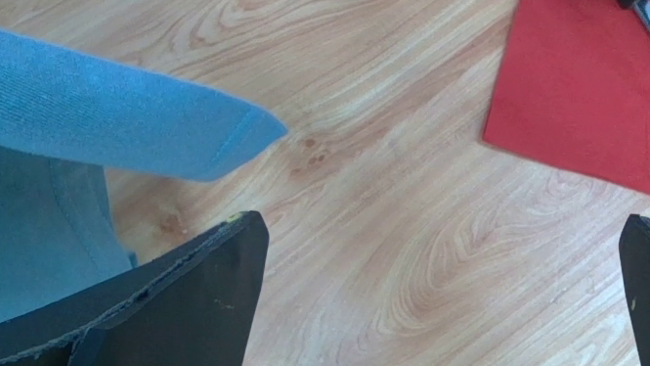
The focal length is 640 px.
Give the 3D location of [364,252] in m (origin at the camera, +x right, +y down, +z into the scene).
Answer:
(0.024, 0.041, 0.378)

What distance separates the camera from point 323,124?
0.389 meters

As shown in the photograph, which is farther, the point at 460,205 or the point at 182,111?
the point at 460,205

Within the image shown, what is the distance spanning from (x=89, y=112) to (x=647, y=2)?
0.342 m

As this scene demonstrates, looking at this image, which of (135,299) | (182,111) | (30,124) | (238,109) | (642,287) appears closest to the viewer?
(135,299)

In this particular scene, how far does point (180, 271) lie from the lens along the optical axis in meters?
0.110

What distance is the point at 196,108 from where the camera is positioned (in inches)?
8.15

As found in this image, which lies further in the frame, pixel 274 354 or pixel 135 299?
pixel 274 354

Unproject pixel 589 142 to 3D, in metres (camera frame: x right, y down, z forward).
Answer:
(0.162, -0.025, 0.368)

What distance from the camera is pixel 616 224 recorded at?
362mm

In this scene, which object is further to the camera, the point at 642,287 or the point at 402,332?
the point at 402,332

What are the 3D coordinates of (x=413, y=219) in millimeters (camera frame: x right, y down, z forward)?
(54, 22, 377)

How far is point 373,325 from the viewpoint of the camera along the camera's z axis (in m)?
0.373

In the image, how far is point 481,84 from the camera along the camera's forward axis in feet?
1.251

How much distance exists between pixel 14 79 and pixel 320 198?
0.245 metres

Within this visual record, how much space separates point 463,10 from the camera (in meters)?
0.388

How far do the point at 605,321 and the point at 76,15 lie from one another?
0.369 meters

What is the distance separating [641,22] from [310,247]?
0.251 m

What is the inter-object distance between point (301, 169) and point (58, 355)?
31.1 cm

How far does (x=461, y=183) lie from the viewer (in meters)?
0.376

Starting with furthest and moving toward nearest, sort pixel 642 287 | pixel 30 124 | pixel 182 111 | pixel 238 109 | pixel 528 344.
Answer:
pixel 528 344 → pixel 238 109 → pixel 182 111 → pixel 30 124 → pixel 642 287

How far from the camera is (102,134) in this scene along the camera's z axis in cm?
17.9

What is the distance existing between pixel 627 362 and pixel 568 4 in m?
0.223
